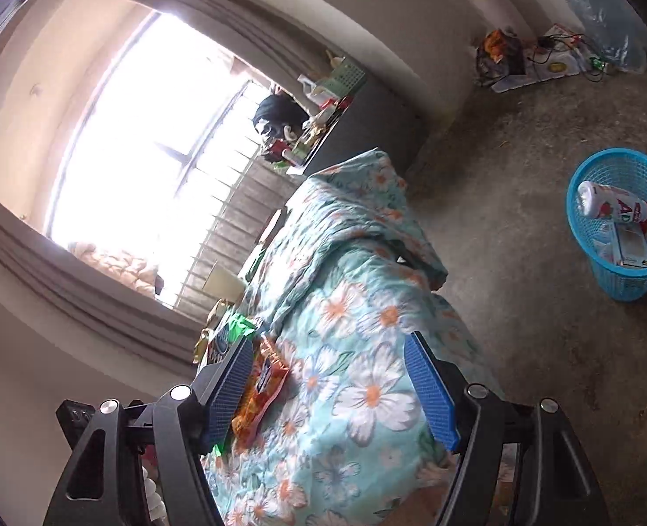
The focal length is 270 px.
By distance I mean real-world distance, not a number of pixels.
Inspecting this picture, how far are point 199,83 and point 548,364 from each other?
2938 millimetres

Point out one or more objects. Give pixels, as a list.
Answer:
- blue basket [627,284]
- milk-drink bottle [610,207]
- flat box [634,247]

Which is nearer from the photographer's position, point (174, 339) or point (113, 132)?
point (174, 339)

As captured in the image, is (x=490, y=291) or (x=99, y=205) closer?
(x=490, y=291)

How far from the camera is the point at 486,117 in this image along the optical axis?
85.4 cm

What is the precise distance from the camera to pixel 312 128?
1137 mm

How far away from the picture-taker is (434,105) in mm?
1066

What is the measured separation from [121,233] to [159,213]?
19.03 inches

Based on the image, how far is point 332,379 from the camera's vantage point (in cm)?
20.7

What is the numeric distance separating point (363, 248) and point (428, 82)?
111.3 centimetres

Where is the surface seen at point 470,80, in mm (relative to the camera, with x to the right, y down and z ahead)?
(724, -916, 969)

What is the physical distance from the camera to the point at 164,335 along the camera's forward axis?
4.535ft

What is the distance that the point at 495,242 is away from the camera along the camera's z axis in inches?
25.60

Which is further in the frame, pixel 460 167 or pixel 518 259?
pixel 460 167

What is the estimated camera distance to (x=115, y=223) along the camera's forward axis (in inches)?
81.12

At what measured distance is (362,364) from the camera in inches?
7.47

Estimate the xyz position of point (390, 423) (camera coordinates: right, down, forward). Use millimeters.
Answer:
(41, 99, 143)

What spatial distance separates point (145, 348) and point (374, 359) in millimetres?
1680
